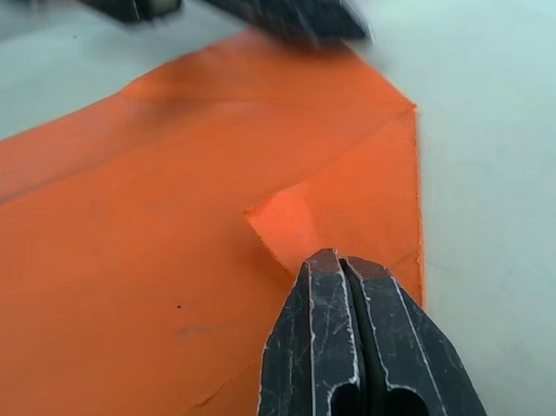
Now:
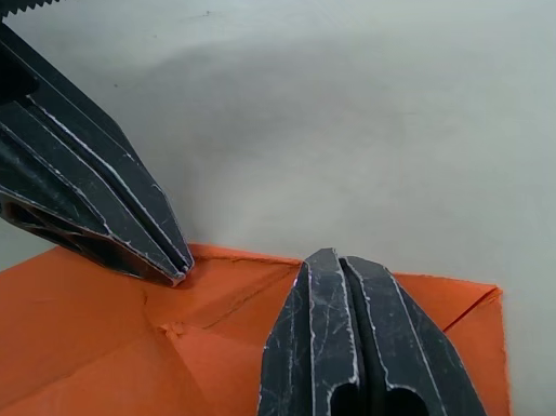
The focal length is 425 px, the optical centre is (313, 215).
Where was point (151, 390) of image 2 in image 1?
[180, 227]
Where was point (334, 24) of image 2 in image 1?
out of view
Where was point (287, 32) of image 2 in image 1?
out of view
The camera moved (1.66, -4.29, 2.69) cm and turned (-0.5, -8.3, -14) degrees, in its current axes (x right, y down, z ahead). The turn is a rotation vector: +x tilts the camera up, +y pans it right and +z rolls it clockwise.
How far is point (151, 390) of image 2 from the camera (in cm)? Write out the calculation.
Match in image 1: (180, 227)
Lens distortion: small
Corrected for the turn = (180, 227) rotated by (0.5, 8.3, 14) degrees = (246, 199)
Disparity in y = 199 - 390 = -191 px
Pixels from centre = 199 - 215 = -16 px
Depth = (focal length * move down - pixels from centre * move ahead) / disparity = (425 * (-4.29) - (-16) * 2.69) / (-191) = (-1823.25 - (-43.04)) / (-191) = -1780.21 / (-191) = 9.3 cm
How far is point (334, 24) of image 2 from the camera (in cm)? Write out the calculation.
Match in image 1: out of view, so can't triangulate
Depth ~ 19.9 cm
